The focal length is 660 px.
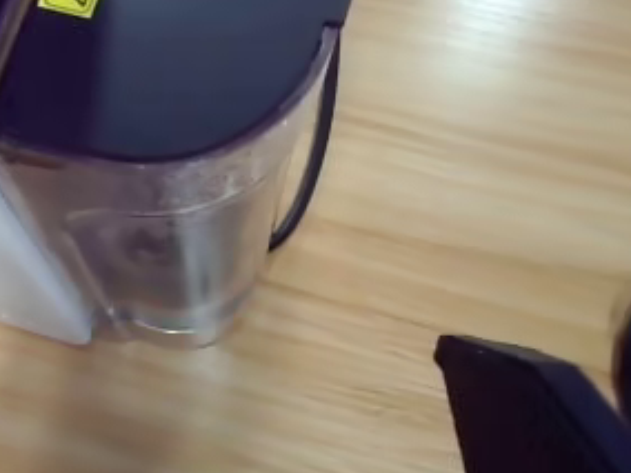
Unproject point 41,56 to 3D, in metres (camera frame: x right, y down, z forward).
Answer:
(-0.058, -0.039, 0.143)

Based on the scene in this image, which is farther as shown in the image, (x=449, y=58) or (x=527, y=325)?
(x=449, y=58)

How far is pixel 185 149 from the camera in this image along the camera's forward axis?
0.457 ft

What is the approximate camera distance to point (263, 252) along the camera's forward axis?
9.97 inches

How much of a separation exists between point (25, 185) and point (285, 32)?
6.7 cm

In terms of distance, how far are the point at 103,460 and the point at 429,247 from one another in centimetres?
17.9

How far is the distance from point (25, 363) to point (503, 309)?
0.718 ft

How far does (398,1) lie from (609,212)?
0.481 feet

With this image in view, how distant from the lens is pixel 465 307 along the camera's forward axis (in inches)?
12.59

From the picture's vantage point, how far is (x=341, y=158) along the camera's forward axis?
341 millimetres

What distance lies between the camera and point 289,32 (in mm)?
153

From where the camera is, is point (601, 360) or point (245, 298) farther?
point (601, 360)

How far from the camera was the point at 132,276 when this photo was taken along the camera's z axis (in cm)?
20.5

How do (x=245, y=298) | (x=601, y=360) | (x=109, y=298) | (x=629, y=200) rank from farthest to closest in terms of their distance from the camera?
(x=629, y=200)
(x=601, y=360)
(x=245, y=298)
(x=109, y=298)

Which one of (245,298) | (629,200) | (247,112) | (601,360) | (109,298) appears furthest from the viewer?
(629,200)

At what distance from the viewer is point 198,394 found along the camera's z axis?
28.5cm

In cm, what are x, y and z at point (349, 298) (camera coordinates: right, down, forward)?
(1.6, 2.8, 31.4)

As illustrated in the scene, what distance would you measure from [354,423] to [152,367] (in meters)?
0.094

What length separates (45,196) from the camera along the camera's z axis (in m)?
0.157

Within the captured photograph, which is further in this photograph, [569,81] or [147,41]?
[569,81]

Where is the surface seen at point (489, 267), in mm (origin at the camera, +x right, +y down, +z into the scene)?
(79, 16, 329)

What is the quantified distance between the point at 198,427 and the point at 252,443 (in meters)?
0.025

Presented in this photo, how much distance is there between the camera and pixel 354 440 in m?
0.287
